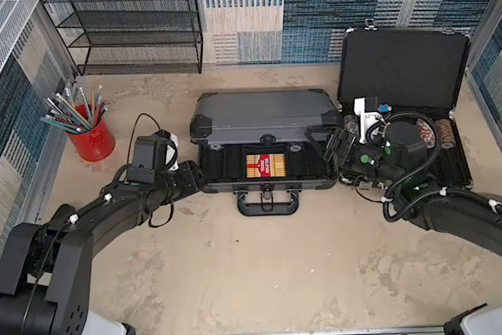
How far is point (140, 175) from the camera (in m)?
0.737
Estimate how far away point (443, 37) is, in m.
0.986
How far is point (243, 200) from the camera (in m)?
0.939
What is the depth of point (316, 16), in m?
1.147
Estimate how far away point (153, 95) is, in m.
1.168
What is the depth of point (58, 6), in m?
1.091
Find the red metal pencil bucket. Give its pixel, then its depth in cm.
(97, 143), 97.9 cm
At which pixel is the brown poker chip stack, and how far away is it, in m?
(445, 139), 1.013 m
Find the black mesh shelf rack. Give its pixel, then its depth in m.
(117, 12), 1.121 m
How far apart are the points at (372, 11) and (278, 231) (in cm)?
63.9
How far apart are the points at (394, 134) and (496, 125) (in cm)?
62.3
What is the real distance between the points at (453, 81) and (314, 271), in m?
0.579
